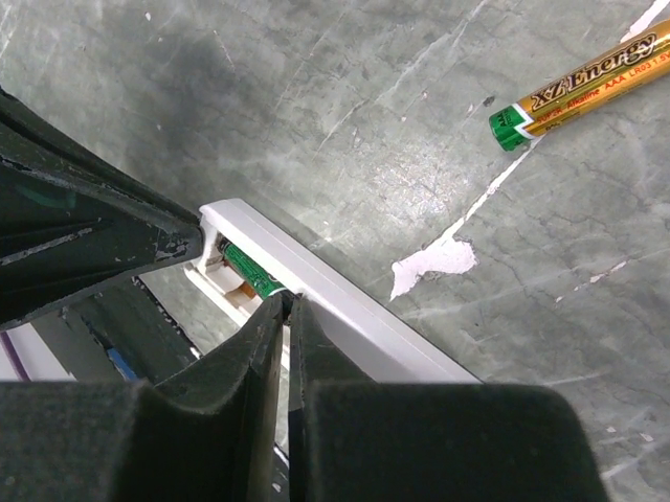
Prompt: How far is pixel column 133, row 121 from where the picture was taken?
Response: 20.4 centimeters

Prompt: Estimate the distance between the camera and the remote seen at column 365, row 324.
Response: 14.8 centimeters

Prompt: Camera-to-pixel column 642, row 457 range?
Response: 13.0 centimeters

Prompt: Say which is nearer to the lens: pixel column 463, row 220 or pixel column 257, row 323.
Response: pixel column 257, row 323

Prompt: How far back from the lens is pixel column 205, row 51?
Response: 17.1 centimeters

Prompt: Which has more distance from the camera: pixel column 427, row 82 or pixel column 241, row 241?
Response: pixel column 241, row 241

